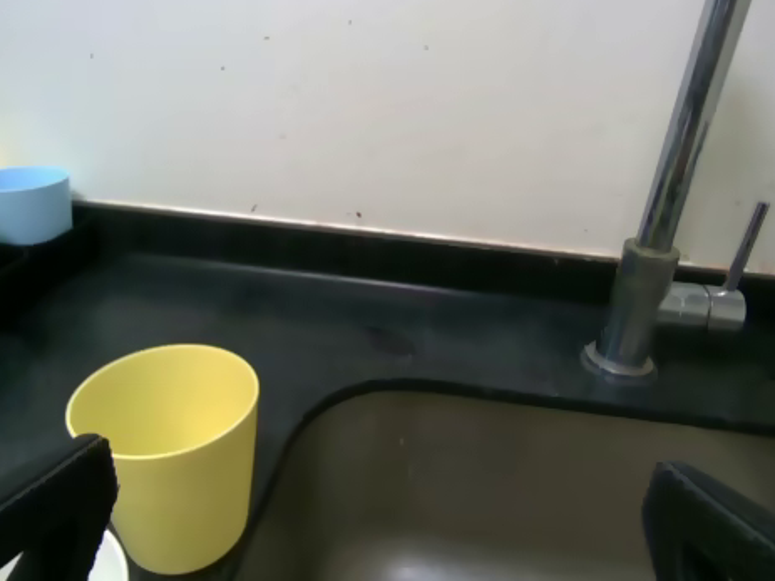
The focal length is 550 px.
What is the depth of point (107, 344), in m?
0.400
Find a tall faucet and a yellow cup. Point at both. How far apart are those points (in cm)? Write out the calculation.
Tall faucet: pixel (703, 305), depth ≈ 37.7 cm
Yellow cup: pixel (168, 402), depth ≈ 26.9 cm
Gap in the image plane ≈ 33.2 cm
Depth gap = 37.7 − 26.9 = 10.8 cm
Distance = √(gap in the image plane² + depth gap²) = √(33.2² + 10.8²) = 34.9 cm
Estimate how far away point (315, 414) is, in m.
0.345
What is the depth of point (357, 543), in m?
0.398
